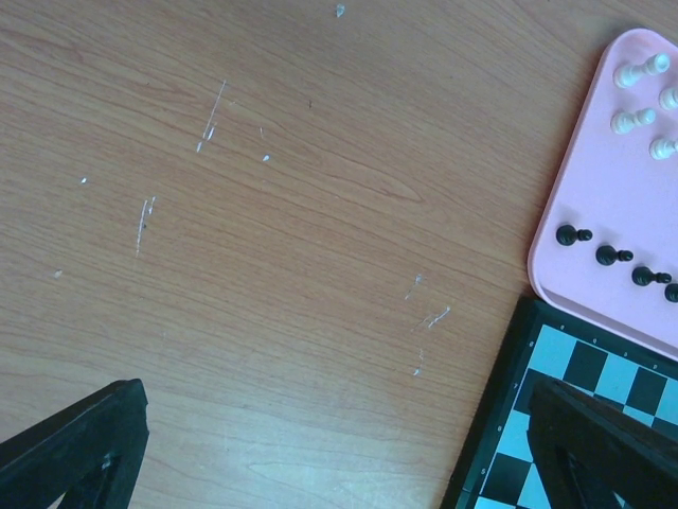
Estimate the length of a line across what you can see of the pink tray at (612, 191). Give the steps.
Actual size ≈ 20.3 cm
Edge pixels: (603, 54), (603, 327)
Size in pixels = 327 − 54 = 273 px
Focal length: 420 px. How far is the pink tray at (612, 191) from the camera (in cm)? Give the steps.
Depth = focal length × actual size ÷ size in pixels = 420 × 20.3 ÷ 273 = 31.2 cm
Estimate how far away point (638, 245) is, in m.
0.326
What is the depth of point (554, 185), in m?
0.300
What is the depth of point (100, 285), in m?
0.238
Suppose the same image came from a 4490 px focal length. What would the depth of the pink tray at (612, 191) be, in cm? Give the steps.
Depth = focal length × actual size ÷ size in pixels = 4490 × 20.3 ÷ 273 = 333.9 cm
